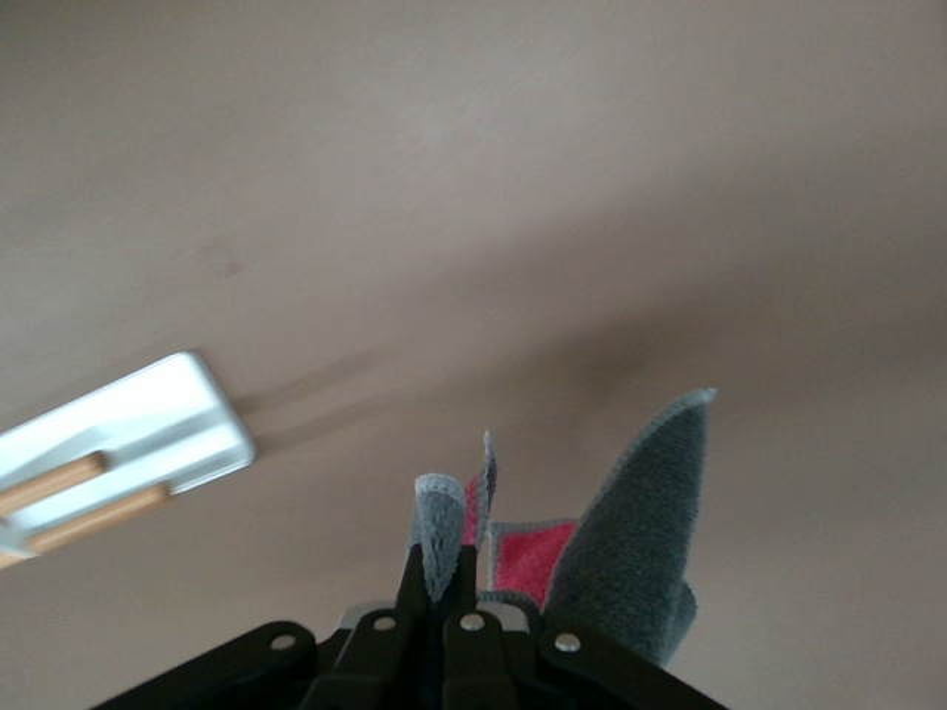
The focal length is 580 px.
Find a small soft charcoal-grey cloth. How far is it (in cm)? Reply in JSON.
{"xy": [438, 503], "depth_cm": 14.8}
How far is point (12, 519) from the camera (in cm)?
50.8
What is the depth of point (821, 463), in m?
0.43
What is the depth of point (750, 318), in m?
0.40
